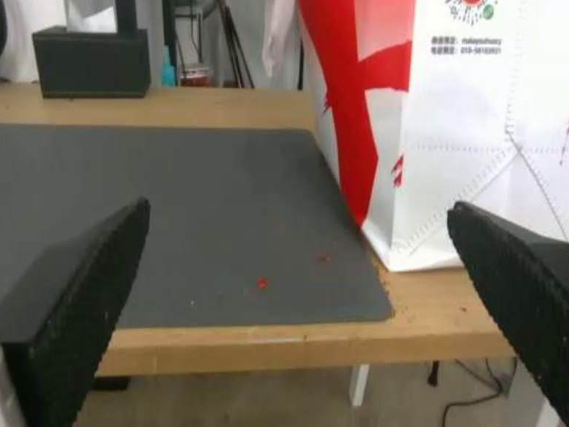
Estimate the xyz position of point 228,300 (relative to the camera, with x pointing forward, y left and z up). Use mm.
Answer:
(289, 45, -53)

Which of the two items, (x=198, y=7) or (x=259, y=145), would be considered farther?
(x=198, y=7)

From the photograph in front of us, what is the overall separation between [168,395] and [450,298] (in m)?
1.096

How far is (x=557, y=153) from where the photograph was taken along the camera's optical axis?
292mm

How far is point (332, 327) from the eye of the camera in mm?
268

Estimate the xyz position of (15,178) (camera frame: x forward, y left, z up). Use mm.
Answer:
(439, 350, 34)

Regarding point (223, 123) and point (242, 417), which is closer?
point (223, 123)

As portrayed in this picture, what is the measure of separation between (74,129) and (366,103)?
50.9 cm

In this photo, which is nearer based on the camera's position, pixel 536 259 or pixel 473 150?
pixel 536 259

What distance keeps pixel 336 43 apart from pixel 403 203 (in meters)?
0.119

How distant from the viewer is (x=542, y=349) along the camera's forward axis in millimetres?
85

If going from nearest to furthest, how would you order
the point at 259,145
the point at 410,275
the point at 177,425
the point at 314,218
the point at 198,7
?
1. the point at 410,275
2. the point at 314,218
3. the point at 259,145
4. the point at 177,425
5. the point at 198,7

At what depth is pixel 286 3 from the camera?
34.1cm

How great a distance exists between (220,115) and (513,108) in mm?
505

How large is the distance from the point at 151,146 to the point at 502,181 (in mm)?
466

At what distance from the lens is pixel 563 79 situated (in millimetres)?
275

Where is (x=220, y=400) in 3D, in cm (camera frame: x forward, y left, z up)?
(118.9, 21.5, -47.3)

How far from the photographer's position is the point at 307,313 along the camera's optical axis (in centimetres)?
28.0

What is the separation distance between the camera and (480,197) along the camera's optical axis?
11.79 inches

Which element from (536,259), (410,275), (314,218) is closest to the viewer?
(536,259)

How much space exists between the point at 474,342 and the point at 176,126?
519mm

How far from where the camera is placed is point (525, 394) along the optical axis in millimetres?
416

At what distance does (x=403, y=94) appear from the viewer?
27.4 centimetres
